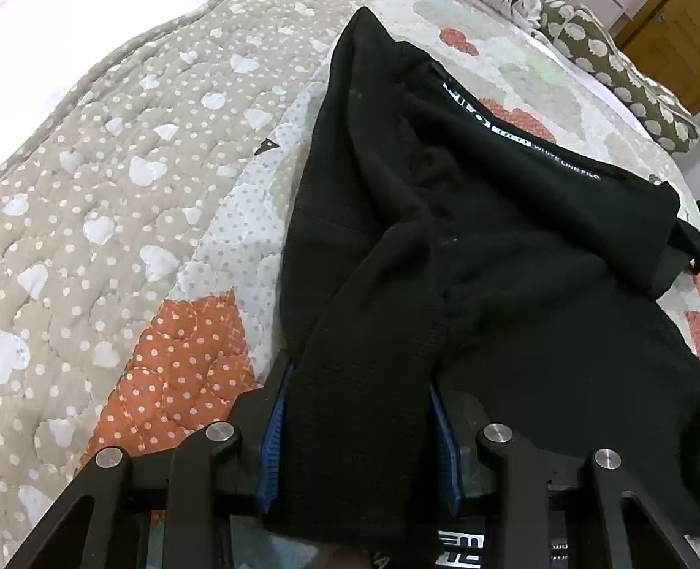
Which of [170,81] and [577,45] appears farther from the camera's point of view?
[577,45]

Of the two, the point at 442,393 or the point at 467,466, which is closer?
the point at 467,466

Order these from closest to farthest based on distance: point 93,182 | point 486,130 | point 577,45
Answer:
point 93,182 → point 486,130 → point 577,45

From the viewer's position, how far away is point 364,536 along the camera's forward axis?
0.088m

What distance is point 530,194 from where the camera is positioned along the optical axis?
0.606 feet

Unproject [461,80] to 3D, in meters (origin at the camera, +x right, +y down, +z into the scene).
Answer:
(0.093, -0.170, 0.273)

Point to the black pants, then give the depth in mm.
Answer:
[460,240], 163 mm

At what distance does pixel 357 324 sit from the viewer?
0.360ft

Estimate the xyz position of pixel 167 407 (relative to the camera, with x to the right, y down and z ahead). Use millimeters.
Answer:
(-55, 37, 101)

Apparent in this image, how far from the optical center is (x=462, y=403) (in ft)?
0.301

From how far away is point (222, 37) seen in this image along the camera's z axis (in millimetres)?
183

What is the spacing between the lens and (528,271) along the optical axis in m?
0.165

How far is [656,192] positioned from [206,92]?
30.0 cm

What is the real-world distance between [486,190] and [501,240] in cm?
3.2

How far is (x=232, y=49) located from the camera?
185mm

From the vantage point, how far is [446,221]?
169 mm

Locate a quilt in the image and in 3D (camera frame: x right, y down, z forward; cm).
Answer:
(73, 216), at (-10.2, -2.4, 11.0)

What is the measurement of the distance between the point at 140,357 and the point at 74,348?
22mm
